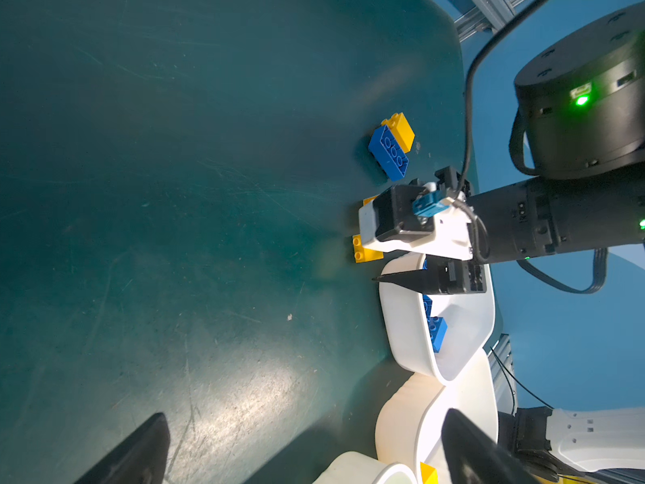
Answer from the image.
### I need to know: is point (x=93, y=466) nearer the camera than the loose blue brick at pixel (x=389, y=153) is?
Yes

### I need to know: is point (x=356, y=237) nearer the camera than point (x=183, y=326) is?
No

### I need to know: is point (x=579, y=143) nearer the camera than point (x=319, y=282) is?
Yes

